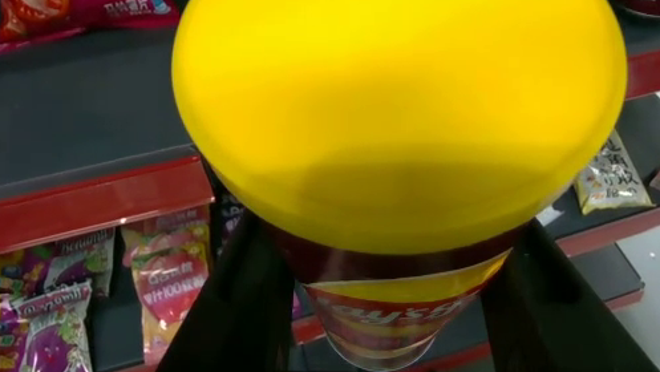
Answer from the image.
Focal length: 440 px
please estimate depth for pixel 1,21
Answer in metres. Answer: 0.406 metres, roughly.
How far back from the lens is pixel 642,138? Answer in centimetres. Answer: That's 81.9 centimetres.
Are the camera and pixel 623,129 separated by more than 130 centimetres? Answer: No
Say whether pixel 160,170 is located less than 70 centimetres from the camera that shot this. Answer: Yes
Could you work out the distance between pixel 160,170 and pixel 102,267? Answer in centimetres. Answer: About 49.5 centimetres, straight-line.
